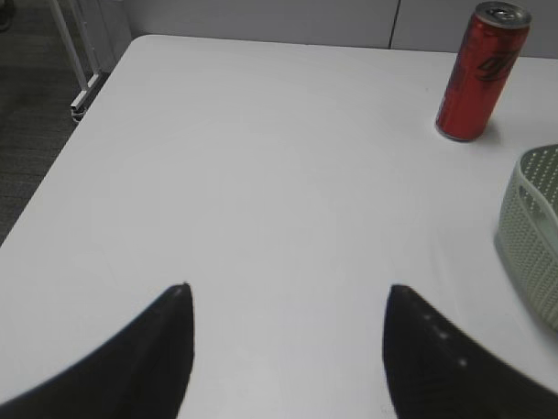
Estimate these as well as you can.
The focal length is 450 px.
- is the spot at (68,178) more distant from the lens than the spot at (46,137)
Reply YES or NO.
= NO
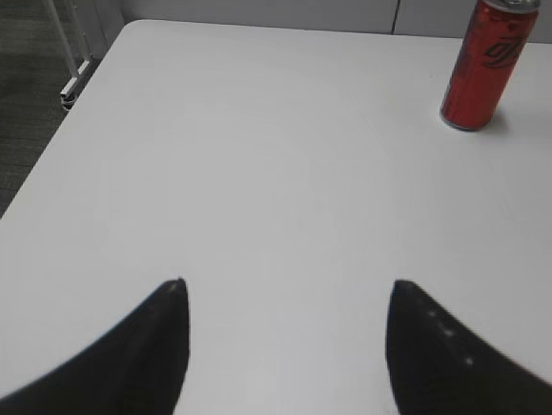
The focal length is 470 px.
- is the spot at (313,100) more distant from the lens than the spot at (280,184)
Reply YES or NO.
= YES
